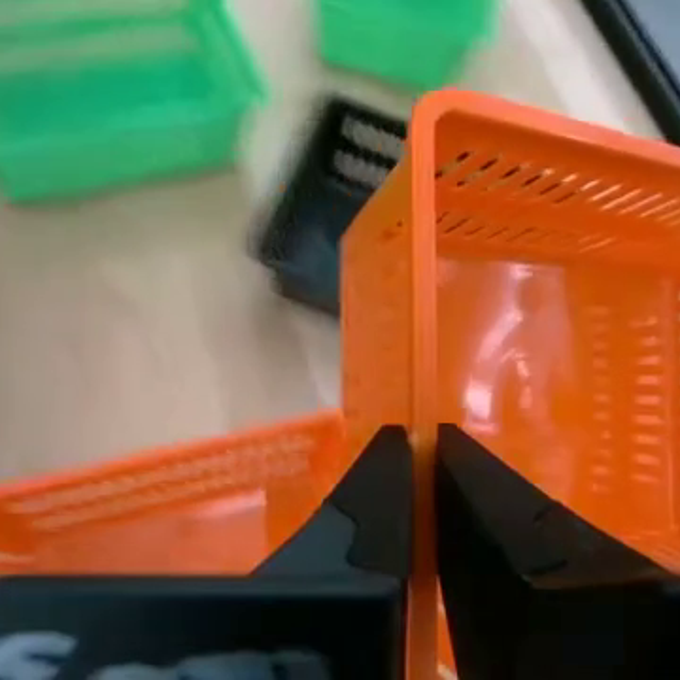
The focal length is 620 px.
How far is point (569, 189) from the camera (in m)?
0.131
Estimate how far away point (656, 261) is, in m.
0.180
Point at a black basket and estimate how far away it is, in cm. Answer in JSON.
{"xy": [354, 150], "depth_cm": 33.5}
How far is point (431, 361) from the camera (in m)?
0.093
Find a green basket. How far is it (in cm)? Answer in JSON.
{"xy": [93, 95], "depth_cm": 34.6}
